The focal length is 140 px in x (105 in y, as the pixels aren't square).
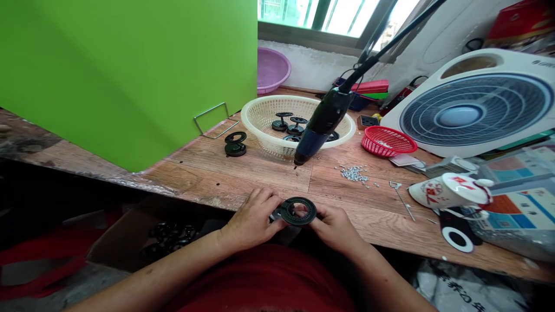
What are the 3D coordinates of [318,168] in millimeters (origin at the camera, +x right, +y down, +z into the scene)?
(112, 55, 403)

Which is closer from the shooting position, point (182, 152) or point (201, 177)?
point (201, 177)

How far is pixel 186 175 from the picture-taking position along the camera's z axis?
1.098 ft

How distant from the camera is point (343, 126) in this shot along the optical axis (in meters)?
0.417

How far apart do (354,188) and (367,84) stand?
2.250ft

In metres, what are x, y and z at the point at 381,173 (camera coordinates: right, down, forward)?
(0.313, 0.075, 0.424)

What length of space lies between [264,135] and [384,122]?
56.4cm

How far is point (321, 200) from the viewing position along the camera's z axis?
1.085 ft

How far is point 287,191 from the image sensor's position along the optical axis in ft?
1.105

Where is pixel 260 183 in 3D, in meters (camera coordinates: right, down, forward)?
(-0.052, 0.097, 0.344)

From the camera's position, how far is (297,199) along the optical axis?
243 millimetres

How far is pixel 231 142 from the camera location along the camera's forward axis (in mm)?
351

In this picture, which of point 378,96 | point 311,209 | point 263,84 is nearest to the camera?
point 311,209

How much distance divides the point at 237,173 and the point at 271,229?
19.0 centimetres

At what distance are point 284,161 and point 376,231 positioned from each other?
29.8 centimetres

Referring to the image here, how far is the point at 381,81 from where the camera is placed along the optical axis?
64.6cm

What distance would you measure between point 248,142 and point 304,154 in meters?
0.262

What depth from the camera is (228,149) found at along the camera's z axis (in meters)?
0.389

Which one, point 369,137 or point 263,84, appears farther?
point 263,84

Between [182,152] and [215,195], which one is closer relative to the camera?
[215,195]

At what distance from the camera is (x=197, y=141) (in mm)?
421

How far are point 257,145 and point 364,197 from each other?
1.179 ft

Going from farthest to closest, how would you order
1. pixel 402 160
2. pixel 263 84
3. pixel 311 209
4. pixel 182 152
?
pixel 263 84
pixel 402 160
pixel 182 152
pixel 311 209
